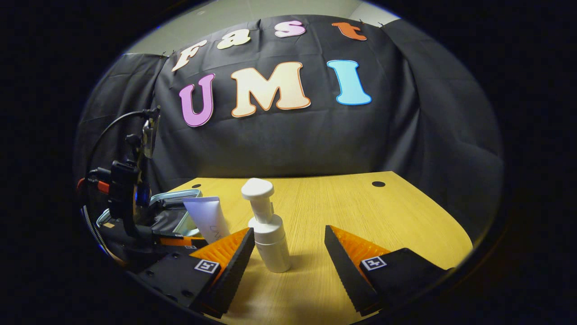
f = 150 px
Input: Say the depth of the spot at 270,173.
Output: 68.8 centimetres.
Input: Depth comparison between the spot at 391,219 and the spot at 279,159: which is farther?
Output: The spot at 279,159.
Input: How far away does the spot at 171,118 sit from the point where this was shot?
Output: 64.9 centimetres.
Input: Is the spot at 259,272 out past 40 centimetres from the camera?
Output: No.
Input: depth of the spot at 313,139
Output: 60.4 centimetres.
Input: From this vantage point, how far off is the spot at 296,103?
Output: 57.3 centimetres.
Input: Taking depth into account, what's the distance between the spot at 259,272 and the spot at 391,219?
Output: 32.4 centimetres.
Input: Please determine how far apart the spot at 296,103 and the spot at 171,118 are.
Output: 78.1 centimetres.
